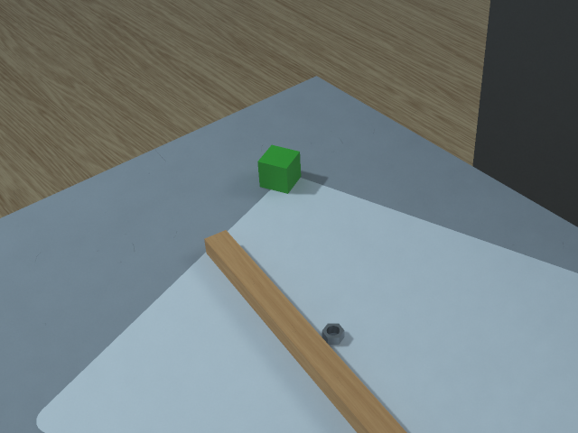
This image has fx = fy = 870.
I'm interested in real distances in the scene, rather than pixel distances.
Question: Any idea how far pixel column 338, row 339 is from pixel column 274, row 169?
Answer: 0.173 meters

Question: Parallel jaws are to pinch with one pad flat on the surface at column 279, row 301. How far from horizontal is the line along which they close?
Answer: 90°

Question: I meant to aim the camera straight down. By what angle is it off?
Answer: 51°

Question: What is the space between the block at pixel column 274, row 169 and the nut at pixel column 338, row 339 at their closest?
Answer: 0.152 meters

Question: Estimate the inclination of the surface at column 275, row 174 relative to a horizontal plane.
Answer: 90°

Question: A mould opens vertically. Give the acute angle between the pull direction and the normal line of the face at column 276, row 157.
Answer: 0°

